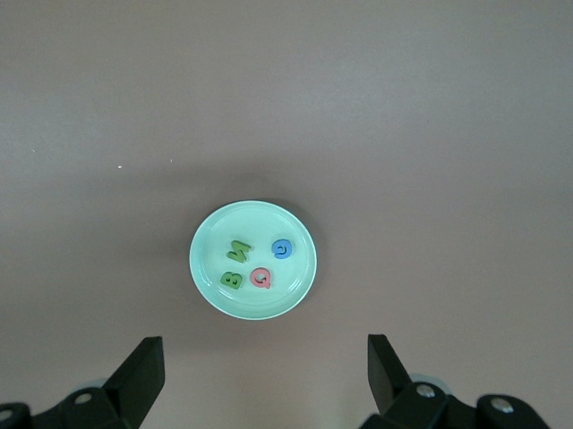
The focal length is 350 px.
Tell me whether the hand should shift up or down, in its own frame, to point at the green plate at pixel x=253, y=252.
It's down.

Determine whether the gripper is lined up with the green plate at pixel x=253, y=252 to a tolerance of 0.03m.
no

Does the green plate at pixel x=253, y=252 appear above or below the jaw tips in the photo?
The green plate at pixel x=253, y=252 appears above the jaw tips in the photo.

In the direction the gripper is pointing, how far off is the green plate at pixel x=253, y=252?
Something like 0.391m.

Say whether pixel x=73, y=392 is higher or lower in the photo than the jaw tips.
Pixel x=73, y=392 is lower in the photo.

